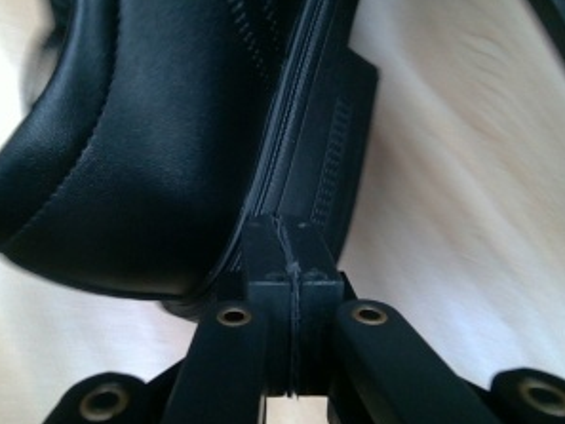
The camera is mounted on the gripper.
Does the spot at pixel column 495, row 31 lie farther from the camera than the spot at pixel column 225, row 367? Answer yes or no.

Yes

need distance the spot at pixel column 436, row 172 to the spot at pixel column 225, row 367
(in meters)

0.16m

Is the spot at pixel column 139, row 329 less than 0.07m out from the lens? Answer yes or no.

No

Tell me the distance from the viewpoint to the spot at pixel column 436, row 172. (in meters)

0.19m

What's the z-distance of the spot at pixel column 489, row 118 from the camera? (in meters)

0.20m

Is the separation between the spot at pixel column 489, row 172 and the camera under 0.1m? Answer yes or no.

No

